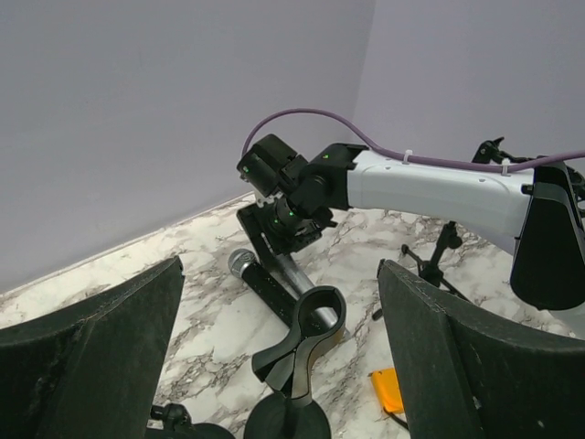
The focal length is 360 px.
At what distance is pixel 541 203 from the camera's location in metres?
0.301

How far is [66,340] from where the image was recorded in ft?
0.242

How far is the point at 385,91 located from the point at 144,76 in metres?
0.557

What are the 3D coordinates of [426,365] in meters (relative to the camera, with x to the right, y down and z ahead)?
(0.036, 0.038, 0.096)

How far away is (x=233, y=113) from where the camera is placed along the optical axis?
70.1 centimetres

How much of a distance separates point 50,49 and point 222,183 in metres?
0.382

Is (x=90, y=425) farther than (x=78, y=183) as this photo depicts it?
No

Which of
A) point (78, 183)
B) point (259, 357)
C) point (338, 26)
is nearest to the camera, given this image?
point (259, 357)

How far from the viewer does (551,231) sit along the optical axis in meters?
0.309

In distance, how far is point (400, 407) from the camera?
0.470m

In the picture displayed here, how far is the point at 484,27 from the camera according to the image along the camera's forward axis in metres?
0.657

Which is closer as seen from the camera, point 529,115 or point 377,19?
point 529,115

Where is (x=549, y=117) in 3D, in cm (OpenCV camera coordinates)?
(45.7, -19.1, 63.5)

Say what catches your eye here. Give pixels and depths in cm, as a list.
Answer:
- stand [292, 388]: 27.4 cm

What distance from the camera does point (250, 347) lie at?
0.540 metres

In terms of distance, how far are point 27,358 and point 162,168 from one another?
2.101 ft

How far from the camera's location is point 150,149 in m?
0.623

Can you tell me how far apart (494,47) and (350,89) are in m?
0.332
